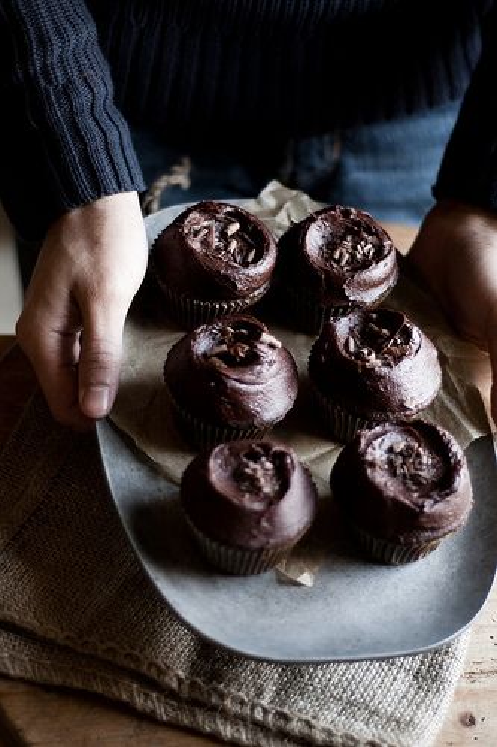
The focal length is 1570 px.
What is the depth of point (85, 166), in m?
0.89
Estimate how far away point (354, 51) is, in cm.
103.3
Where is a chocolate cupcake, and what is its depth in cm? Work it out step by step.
Pixel: (402, 489)
Endpoints: (396, 563), (406, 422)
Size in the image = sqrt((406 - 396)^2 + (563 - 422)^2) = 141 px
Real size: about 7.2 cm
Depth = focal length * real size / size in the image = 1570 * 7.2 / 141 = 80.2 cm
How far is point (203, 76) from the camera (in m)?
1.02
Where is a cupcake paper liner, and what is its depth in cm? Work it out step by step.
Pixel: (203, 308)
Endpoints: (166, 307), (266, 292)
Size in the image = sqrt((266 - 166)^2 + (307 - 292)^2) = 101 px
Real size: about 5.8 cm
Depth = focal length * real size / size in the image = 1570 * 5.8 / 101 = 90.2 cm
